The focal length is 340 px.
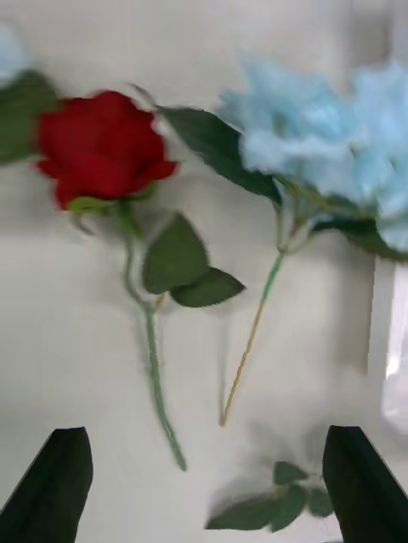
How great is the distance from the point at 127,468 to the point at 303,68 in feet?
1.209

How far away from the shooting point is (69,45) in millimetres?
232

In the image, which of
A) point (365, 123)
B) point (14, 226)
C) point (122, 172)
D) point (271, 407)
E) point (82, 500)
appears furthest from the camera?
point (271, 407)

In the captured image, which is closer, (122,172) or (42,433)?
(122,172)

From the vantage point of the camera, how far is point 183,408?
0.297 m

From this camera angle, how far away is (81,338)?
0.906 feet

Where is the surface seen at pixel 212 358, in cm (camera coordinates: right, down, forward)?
(1.1, 7.4, 28.9)

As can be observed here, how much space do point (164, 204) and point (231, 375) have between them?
15.8cm

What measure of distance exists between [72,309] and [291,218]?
0.630 feet

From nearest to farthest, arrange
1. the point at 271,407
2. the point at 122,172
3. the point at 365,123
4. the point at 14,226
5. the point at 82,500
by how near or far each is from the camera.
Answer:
1. the point at 82,500
2. the point at 365,123
3. the point at 122,172
4. the point at 14,226
5. the point at 271,407

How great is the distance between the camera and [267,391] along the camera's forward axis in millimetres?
300

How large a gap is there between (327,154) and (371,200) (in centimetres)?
3.8

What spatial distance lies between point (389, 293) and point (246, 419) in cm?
16.4

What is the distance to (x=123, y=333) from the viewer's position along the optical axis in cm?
27.8

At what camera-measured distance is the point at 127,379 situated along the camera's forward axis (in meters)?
0.287

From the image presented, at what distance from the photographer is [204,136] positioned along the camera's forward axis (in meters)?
0.184

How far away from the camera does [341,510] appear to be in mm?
97

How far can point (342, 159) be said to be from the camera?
150mm

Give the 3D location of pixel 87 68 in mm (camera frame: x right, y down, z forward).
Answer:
(-79, -146, 235)

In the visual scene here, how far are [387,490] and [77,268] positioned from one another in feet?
0.783

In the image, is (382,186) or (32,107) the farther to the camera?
(32,107)

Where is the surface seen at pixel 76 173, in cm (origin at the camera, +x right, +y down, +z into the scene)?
(-7.0, -5.7, 19.1)

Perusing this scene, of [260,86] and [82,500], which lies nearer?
[82,500]
